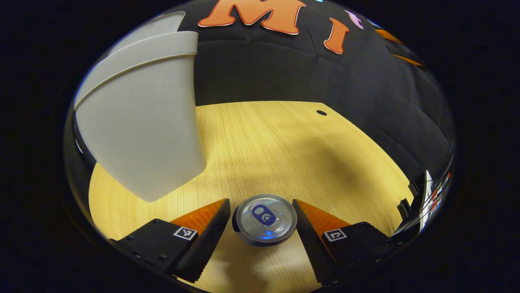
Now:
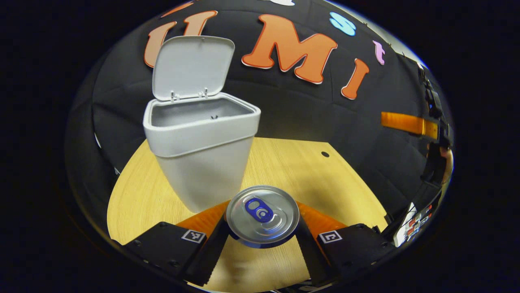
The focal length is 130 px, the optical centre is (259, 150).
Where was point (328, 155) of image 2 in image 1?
[325, 114]
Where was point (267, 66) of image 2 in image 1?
[228, 22]
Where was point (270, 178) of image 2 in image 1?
[251, 141]
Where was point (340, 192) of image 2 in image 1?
[351, 154]
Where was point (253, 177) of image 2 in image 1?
[227, 144]
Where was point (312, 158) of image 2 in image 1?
[306, 116]
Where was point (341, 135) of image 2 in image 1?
[336, 94]
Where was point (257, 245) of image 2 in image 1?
on the gripper
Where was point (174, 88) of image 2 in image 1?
out of view
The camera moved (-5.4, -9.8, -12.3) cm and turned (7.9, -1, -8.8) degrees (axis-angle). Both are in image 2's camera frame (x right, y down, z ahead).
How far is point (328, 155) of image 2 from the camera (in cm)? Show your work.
Match in image 1: (325, 114)
Lens distortion: too large to triangulate
Depth by eye ≈ 69.2 cm
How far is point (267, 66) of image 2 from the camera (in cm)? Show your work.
Match in image 1: (228, 22)
Lens distortion: too large to triangulate
Depth by eye ≈ 38.7 cm
